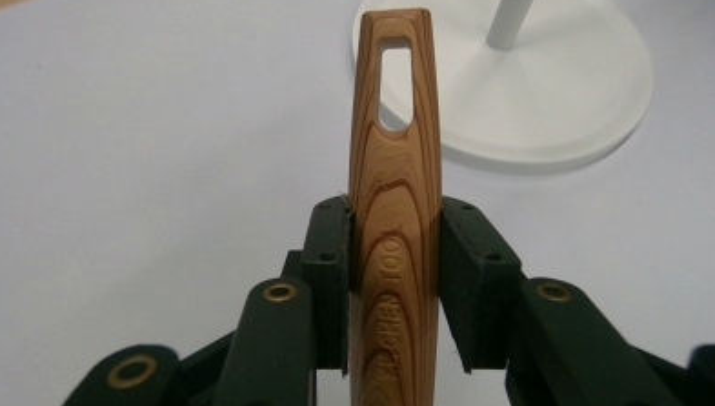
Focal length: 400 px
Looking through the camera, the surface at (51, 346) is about 18.2 centimetres away.
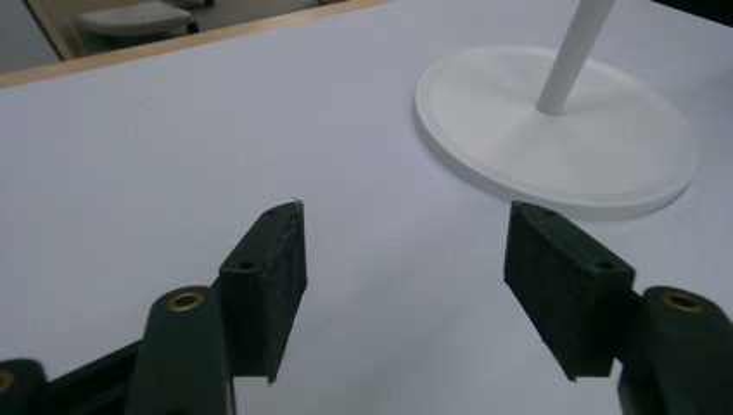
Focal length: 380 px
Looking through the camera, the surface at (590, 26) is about 23.7 centimetres away.
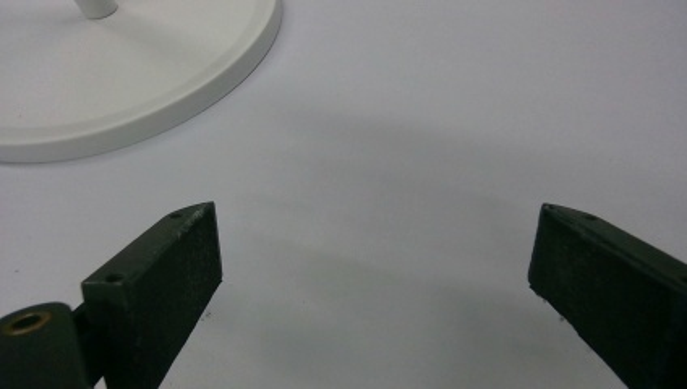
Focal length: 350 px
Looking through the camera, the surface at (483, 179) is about 14.0 centimetres away.
